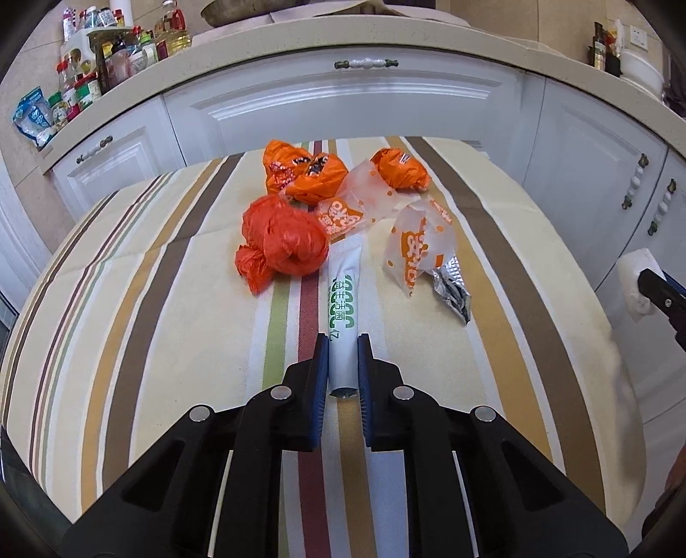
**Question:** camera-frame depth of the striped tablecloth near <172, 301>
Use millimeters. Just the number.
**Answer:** 180

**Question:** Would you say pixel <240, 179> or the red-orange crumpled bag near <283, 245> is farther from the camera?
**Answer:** pixel <240, 179>

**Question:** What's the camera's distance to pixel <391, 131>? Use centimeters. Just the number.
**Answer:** 49.5

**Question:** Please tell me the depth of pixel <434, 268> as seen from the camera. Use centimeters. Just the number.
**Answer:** 15.5

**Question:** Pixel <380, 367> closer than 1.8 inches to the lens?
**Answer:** no

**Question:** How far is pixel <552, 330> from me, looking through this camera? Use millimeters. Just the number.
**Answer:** 136

